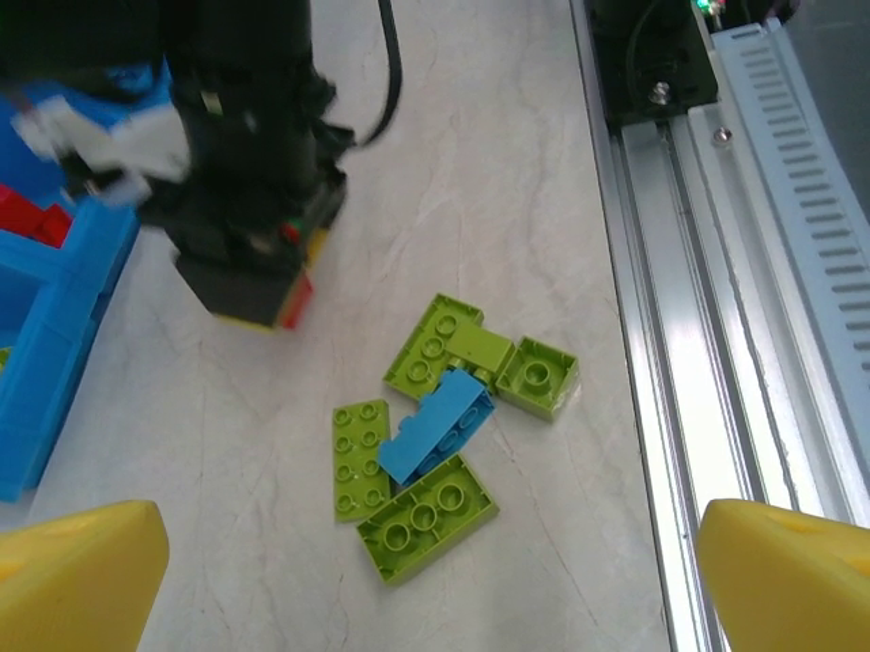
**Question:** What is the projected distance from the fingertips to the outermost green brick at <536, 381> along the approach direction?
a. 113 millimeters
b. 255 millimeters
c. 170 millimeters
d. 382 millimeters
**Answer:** c. 170 millimeters

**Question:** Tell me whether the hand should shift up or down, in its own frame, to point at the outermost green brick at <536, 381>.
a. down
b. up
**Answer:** a. down

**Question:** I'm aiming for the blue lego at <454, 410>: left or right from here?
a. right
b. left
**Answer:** a. right

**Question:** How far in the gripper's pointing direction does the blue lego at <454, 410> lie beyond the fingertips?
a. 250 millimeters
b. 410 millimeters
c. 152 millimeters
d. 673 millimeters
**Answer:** c. 152 millimeters

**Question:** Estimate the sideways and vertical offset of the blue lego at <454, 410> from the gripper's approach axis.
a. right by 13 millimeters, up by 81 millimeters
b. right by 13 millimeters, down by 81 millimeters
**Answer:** b. right by 13 millimeters, down by 81 millimeters

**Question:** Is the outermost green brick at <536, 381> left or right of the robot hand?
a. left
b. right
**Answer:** b. right

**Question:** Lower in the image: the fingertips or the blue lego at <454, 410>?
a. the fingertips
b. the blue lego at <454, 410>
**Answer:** a. the fingertips

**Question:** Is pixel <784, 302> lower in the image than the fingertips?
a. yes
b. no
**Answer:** b. no

